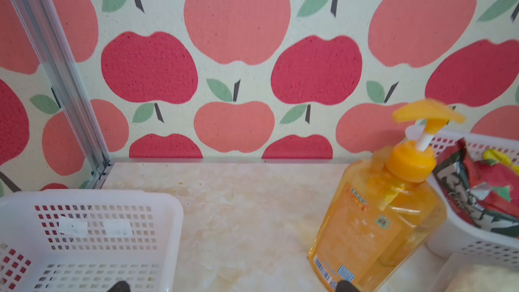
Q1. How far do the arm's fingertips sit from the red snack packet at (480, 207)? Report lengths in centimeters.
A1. The distance from the fingertips to the red snack packet at (480, 207) is 39 centimeters.

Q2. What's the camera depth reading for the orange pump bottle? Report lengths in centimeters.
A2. The orange pump bottle lies at roughly 21 centimeters from the camera.

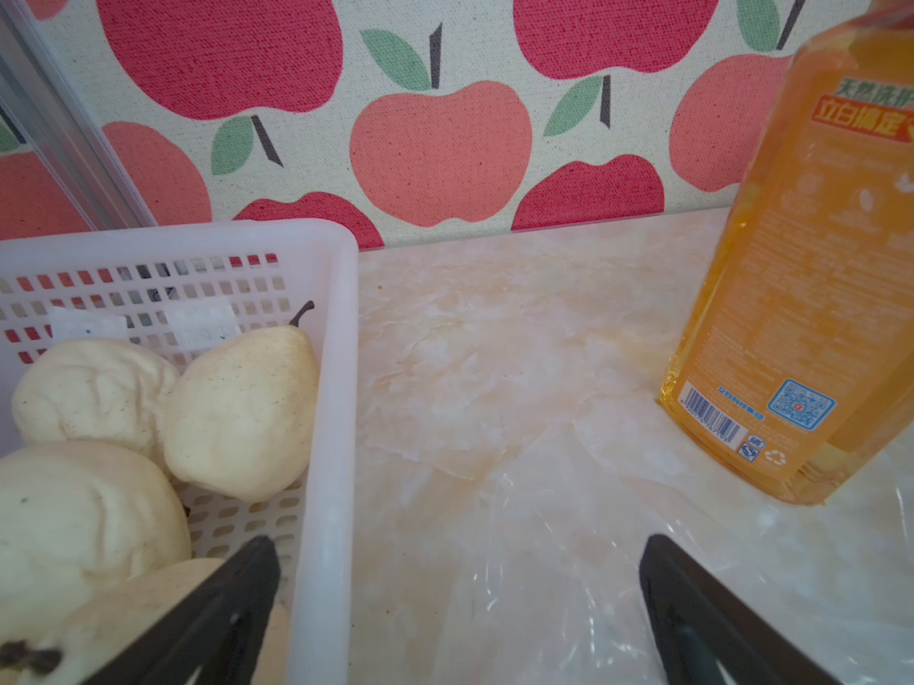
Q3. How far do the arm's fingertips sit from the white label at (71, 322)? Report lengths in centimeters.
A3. The distance from the fingertips to the white label at (71, 322) is 24 centimeters.

